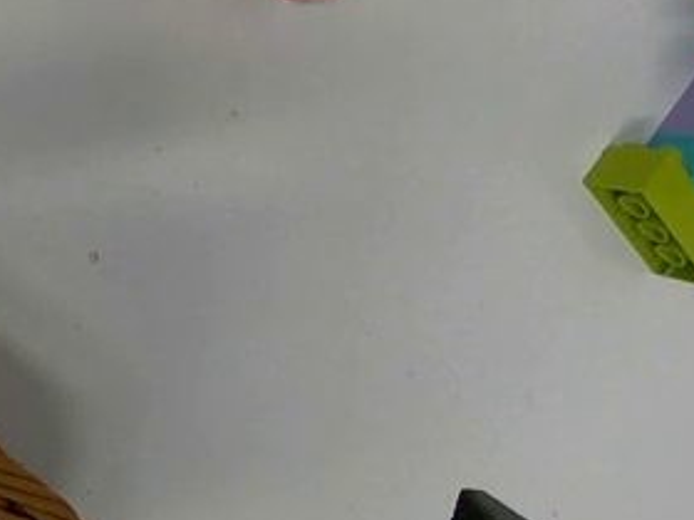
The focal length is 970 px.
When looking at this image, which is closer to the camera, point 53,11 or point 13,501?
point 13,501

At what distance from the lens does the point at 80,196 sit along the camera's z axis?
0.295 meters

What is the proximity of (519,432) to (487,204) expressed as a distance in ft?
0.329

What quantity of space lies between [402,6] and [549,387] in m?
0.169

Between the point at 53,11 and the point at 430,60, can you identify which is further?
the point at 430,60

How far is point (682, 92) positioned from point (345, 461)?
0.667 ft

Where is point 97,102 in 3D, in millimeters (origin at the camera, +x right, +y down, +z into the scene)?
(-75, -47, 293)

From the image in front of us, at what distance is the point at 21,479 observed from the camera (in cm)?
23.8

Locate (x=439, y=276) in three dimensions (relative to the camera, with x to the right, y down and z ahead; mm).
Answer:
(34, 7, 373)

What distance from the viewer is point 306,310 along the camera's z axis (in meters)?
0.345

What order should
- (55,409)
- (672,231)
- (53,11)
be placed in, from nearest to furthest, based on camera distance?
(53,11) < (55,409) < (672,231)

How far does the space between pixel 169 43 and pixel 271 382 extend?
120 mm

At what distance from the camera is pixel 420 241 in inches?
14.37

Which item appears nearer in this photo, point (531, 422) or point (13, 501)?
point (13, 501)

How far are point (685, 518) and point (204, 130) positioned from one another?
12.51 inches

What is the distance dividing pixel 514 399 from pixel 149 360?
0.162 metres

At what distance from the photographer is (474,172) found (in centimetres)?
37.2

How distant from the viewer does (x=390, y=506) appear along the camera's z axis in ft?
1.257

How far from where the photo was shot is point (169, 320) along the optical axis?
0.318 meters

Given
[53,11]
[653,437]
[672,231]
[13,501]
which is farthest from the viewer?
[653,437]

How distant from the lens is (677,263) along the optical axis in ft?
1.336

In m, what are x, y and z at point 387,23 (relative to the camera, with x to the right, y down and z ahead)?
(0.013, -0.078, 0.340)

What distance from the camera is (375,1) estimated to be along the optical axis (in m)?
0.336
